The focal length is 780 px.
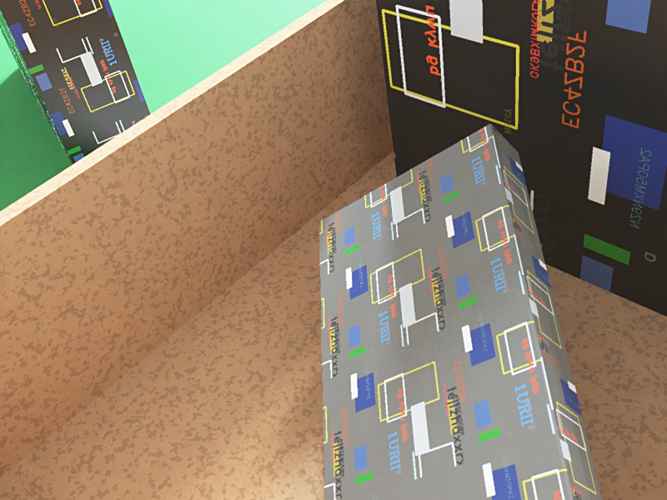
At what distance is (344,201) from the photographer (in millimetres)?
480

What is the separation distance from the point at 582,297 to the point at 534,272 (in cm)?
11.0

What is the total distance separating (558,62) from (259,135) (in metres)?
0.157

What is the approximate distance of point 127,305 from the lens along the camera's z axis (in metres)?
0.387

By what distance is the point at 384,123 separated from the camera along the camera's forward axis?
0.491 meters

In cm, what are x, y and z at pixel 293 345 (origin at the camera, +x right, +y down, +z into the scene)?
(-2.1, 4.9, 40.2)

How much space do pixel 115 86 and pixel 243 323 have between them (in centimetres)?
19.9

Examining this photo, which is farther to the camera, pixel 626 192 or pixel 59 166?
pixel 59 166

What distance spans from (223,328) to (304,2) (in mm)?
382

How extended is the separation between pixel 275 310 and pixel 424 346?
0.136m

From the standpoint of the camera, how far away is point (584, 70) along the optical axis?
32.6 centimetres

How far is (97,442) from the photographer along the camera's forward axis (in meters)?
0.377

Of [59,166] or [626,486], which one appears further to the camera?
[59,166]

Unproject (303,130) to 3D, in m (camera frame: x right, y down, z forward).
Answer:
(-0.017, -0.067, 0.435)

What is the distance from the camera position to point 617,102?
32.4 centimetres

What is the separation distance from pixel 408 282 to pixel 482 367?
58 millimetres

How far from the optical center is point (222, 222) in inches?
16.35

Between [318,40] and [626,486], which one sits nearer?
[626,486]

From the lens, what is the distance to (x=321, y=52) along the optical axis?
421 millimetres

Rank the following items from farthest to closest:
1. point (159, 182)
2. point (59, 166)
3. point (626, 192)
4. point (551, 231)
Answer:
point (59, 166)
point (551, 231)
point (159, 182)
point (626, 192)

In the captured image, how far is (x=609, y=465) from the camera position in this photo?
329 millimetres

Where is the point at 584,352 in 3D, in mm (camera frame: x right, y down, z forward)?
(120, 49, 372)

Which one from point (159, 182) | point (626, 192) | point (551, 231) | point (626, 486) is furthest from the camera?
point (551, 231)
